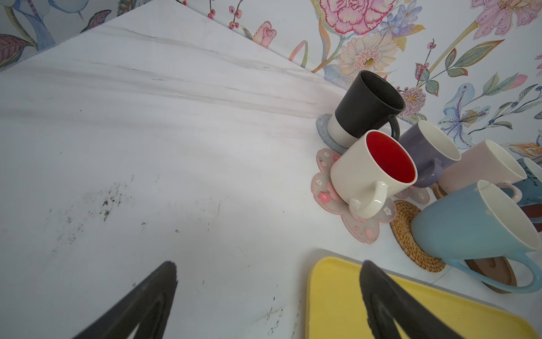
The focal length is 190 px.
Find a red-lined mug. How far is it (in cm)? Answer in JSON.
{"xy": [373, 171], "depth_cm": 23.6}
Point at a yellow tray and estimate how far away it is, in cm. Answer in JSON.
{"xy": [336, 317], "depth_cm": 19.8}
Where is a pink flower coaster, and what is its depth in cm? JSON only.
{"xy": [364, 228], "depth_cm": 27.9}
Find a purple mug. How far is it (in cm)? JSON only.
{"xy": [432, 149], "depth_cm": 31.1}
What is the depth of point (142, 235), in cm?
17.8
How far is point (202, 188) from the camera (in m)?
0.225
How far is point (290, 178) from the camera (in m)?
0.282
